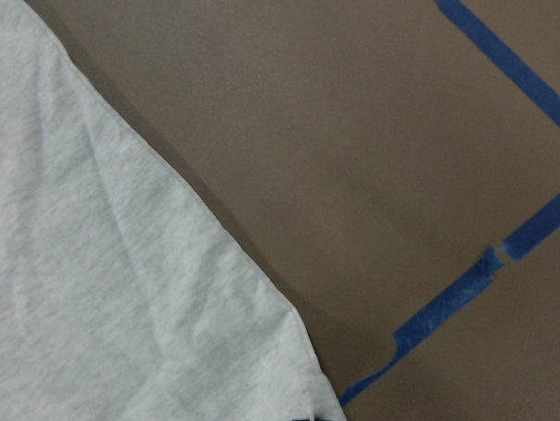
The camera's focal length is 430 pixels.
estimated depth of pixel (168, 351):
19 cm.
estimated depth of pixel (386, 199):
19 cm.
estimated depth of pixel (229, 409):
18 cm.
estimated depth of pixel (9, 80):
22 cm.
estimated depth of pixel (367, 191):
20 cm.
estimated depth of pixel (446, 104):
20 cm.
